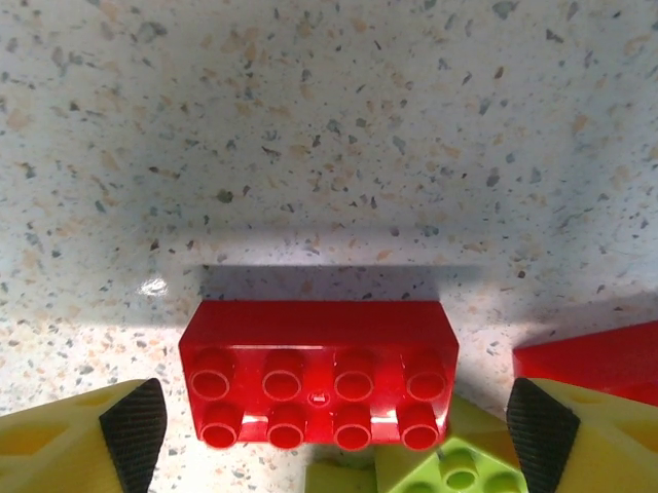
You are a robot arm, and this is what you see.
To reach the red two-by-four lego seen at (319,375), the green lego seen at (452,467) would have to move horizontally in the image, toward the left.
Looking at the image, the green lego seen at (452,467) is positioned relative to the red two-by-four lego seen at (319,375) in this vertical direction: down.
